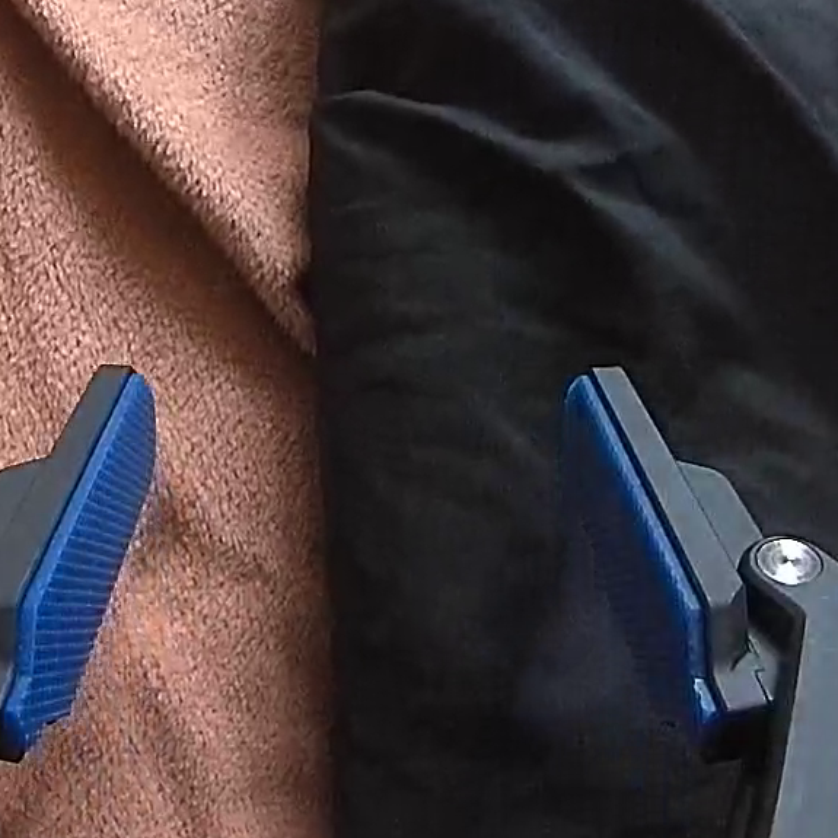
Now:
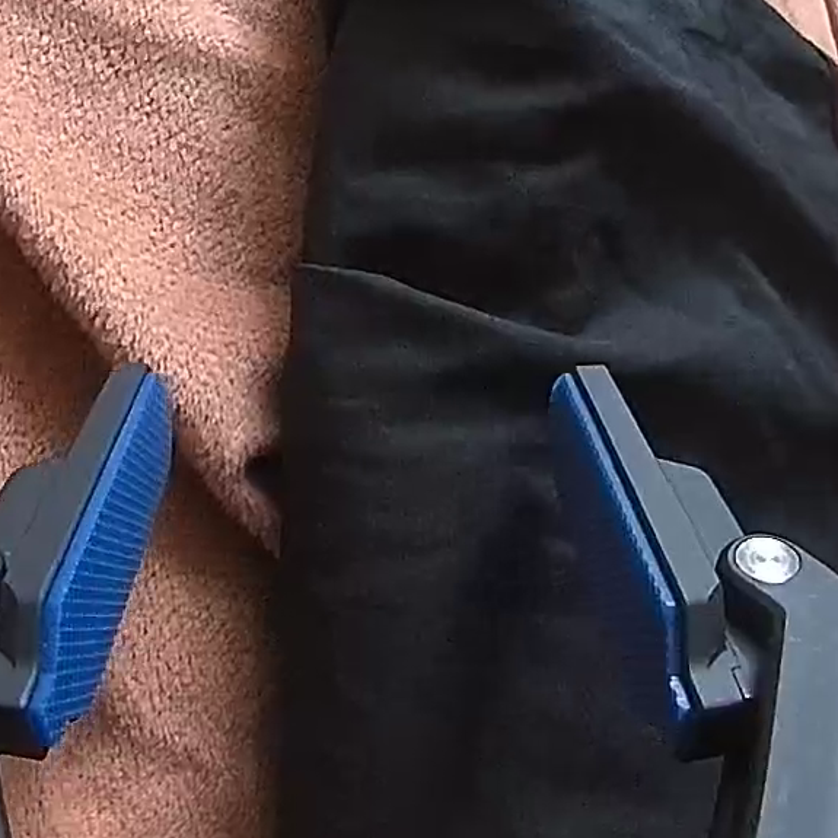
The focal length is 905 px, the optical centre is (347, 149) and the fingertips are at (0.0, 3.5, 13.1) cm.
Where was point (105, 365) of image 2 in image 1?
[165, 191]
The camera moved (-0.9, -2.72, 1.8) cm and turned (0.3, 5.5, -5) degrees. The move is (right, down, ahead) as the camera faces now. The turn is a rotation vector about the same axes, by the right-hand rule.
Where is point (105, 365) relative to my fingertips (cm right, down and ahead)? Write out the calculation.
Match in image 1: (165, 191)
Lens distortion: small
With the camera's turn undone = (165, 191) rotated by (-0.3, -5.5, 5) degrees = (69, 177)
Disparity in y = 177 - 365 = -188 px
Pixels from centre = 177 - 149 = 28 px
Depth = (focal length × move down - pixels from centre × move ahead) / disparity = (905 × (-2.72) - 28 × 1.8) / (-188) = (-2461.6 - 50.4) / (-188) = -2512 / (-188) = 13.4 cm
Right of the camera ≈ -3.8 cm
Down from the camera ≈ 3.3 cm
From the fingertips = (right, down, depth) - fingertips = (-3.8, 3.3, 13.4) - (0.0, 3.5, 13.1) = (-3.8, -0.2, 0.3) cm
If I closed now, would that point be between the fingertips? maybe
